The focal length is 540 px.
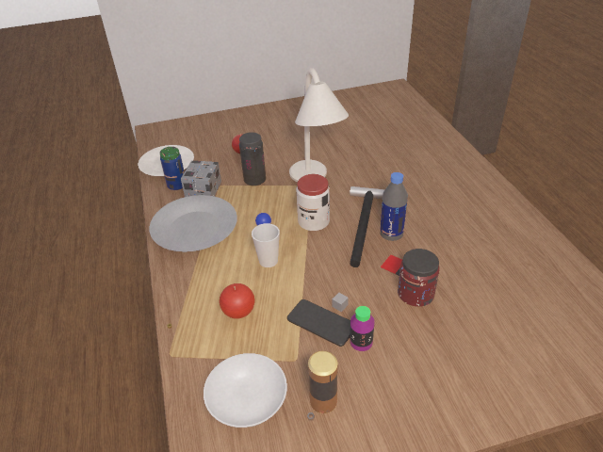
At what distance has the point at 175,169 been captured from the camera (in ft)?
5.092

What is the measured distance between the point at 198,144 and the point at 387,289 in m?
0.869

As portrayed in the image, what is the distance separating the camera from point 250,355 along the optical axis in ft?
3.587

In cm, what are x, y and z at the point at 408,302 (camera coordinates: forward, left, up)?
(122.4, -24.2, -17.4)

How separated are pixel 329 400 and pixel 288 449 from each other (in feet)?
0.375

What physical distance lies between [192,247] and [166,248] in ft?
0.220

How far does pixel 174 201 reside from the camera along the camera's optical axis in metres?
1.521

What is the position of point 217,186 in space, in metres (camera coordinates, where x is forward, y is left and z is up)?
(1.591, 0.251, 0.116)

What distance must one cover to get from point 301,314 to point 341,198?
0.451 metres

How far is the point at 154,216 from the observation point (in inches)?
58.03

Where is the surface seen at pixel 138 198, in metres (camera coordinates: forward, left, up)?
(2.852, 0.870, 0.149)

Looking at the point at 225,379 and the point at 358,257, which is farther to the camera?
the point at 358,257

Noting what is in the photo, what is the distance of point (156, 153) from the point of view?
174.6 centimetres

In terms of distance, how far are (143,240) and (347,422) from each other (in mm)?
1813

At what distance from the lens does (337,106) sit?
135.3 centimetres

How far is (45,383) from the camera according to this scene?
1.995 metres

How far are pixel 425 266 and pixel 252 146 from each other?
0.614 meters

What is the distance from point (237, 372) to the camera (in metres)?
1.094

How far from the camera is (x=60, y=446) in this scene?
180.4 cm
